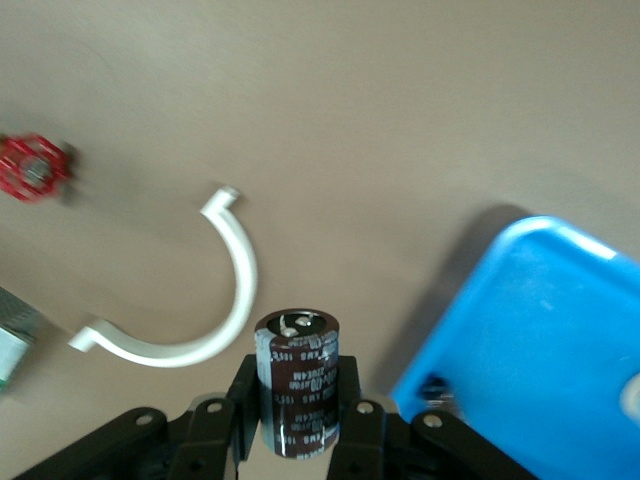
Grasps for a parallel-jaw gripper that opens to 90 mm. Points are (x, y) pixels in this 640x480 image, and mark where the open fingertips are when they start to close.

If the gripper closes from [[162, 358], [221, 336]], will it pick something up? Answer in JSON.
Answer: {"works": false, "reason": "too_narrow"}

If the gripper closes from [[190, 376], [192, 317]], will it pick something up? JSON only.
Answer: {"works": true}

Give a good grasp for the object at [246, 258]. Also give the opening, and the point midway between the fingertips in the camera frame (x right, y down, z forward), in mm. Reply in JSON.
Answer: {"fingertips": [[212, 317], [240, 342]], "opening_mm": 35, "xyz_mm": [-88, 79, 354]}

